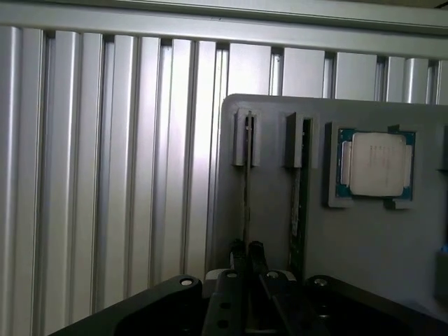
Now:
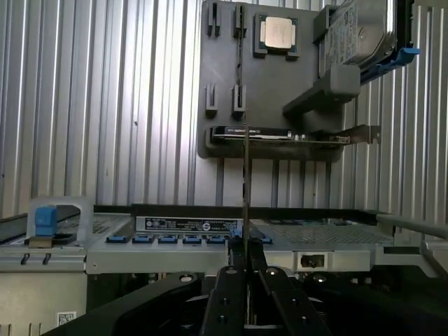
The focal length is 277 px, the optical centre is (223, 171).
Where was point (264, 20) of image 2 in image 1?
[348, 140]
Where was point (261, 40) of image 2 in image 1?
[342, 181]
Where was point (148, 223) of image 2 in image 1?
out of view
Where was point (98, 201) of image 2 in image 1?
out of view
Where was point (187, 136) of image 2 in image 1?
out of view
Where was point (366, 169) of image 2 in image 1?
out of view
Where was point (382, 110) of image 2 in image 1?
out of view
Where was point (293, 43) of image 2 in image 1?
[407, 184]
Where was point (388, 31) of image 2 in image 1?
out of view
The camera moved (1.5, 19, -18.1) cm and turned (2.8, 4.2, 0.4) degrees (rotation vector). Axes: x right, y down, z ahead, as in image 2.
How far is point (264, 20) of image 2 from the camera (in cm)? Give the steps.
In image 1: (348, 140)
Lens distortion: small
Corrected for the turn = (348, 140) rotated by (-2.8, -4.2, -0.4) degrees = (324, 154)
Disparity in y = 154 − 20 = 134 px
Pixels from centre = 154 − 171 = -17 px
Depth = (focal length × move down − pixels from centre × move ahead) / disparity = (277 × 19 − (-17) × (-18.1)) / 134 = (5263 − 307.7) / 134 = 4955.3 / 134 = 37.0 cm
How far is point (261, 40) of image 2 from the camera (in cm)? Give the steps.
In image 1: (342, 181)
Lens distortion: small
Corrected for the turn = (342, 181) rotated by (-2.8, -4.2, -0.4) degrees = (319, 193)
Disparity in y = 193 − 40 = 153 px
Pixels from centre = 193 − 171 = 22 px
Depth = (focal length × move down − pixels from centre × move ahead) / disparity = (277 × 19 − 22 × (-18.1)) / 153 = (5263 − (-398.2)) / 153 = 5661.2 / 153 = 37.0 cm
